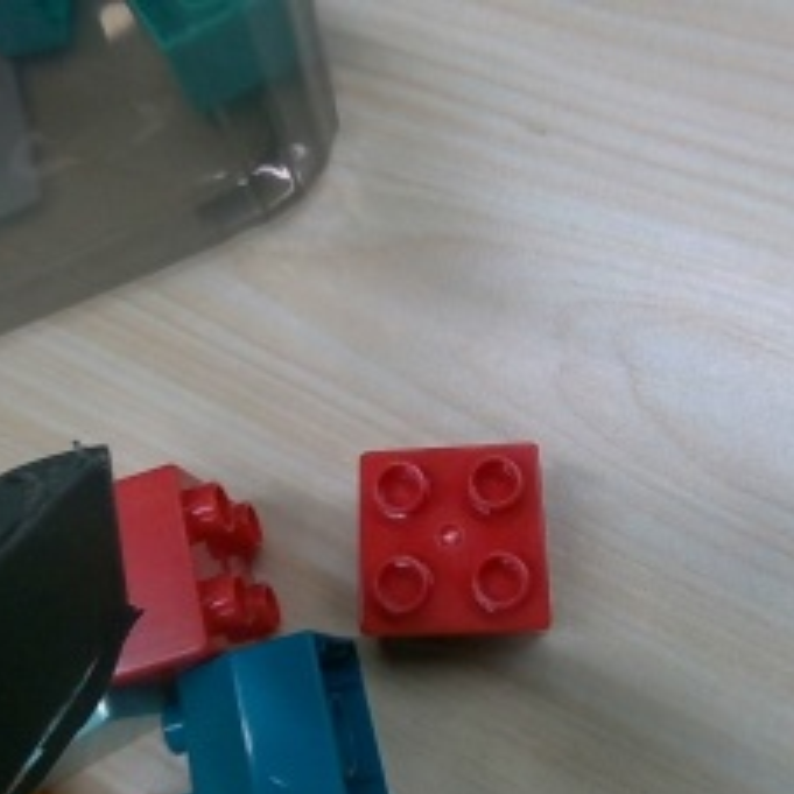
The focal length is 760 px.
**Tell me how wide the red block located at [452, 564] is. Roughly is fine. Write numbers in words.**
Three centimetres.

